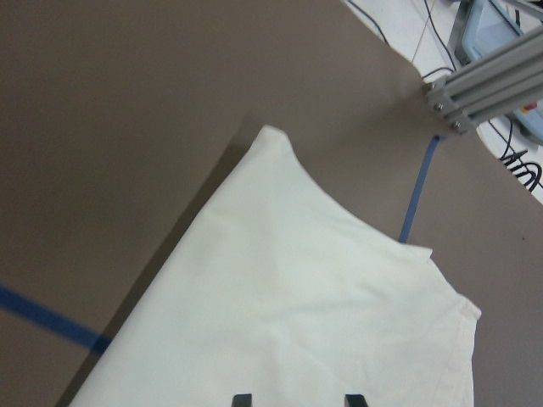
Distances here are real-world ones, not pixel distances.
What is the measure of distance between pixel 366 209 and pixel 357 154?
0.175 ft

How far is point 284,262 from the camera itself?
30.4cm

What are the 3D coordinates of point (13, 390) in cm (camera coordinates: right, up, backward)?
(-13.2, -9.5, -20.1)

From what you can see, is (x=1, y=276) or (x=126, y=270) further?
(x=126, y=270)

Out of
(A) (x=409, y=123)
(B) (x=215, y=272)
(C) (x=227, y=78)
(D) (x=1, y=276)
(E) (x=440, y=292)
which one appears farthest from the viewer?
(A) (x=409, y=123)

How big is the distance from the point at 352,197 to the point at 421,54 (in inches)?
16.88

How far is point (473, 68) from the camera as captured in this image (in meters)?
0.406

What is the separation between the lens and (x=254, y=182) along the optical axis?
1.002ft

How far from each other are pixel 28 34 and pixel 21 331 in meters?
0.180

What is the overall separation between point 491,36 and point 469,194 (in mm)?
470

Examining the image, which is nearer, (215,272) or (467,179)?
(215,272)

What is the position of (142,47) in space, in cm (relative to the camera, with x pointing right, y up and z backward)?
(-9.3, 11.5, -28.4)

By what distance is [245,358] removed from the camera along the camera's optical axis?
26.8 centimetres

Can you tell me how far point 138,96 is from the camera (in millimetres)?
274

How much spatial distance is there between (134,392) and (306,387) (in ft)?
0.404

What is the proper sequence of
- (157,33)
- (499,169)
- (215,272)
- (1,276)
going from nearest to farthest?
1. (1,276)
2. (215,272)
3. (157,33)
4. (499,169)

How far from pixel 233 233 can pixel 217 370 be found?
0.092m

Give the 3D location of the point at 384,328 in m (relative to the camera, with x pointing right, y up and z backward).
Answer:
(0.097, -0.106, -0.340)

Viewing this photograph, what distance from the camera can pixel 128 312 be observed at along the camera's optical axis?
0.782 feet

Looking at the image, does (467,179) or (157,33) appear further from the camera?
(467,179)

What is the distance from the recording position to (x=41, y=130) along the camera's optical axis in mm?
237

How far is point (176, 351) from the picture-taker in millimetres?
245

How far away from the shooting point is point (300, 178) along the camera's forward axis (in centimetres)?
33.1
